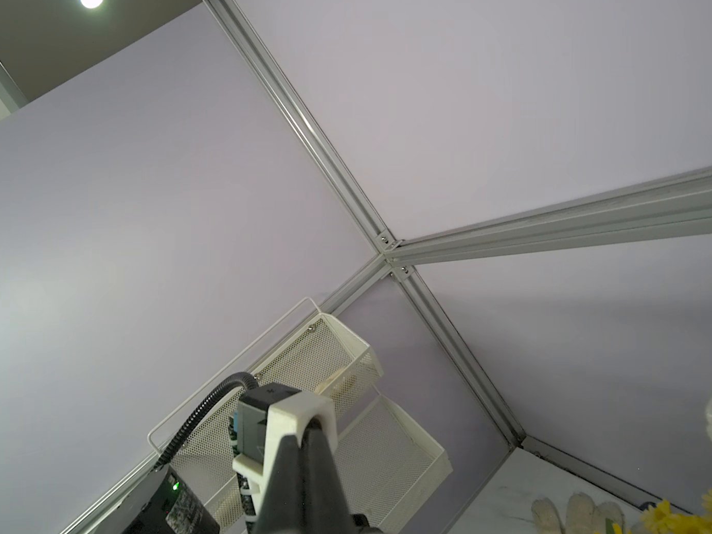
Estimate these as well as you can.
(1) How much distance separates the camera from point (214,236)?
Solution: 21.6 in
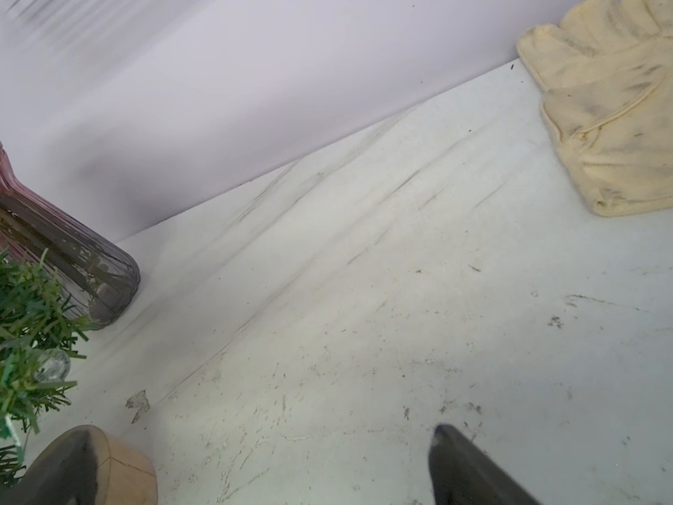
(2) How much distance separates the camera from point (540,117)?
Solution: 13.7 in
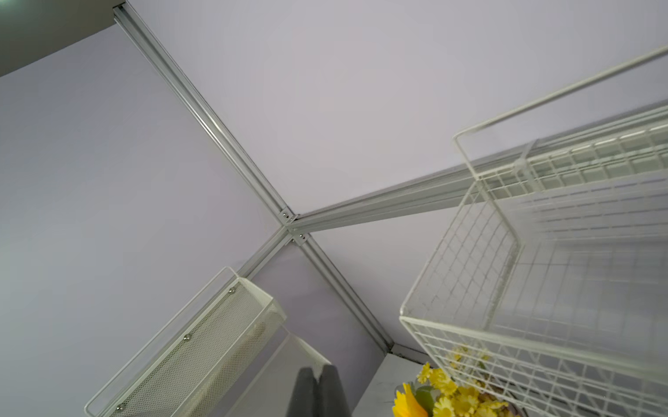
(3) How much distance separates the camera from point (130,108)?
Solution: 22.7 in
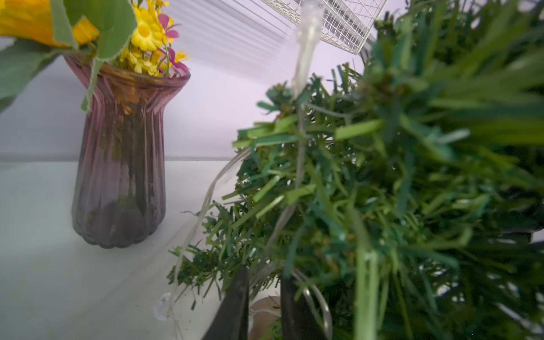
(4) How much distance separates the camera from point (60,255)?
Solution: 8.5 in
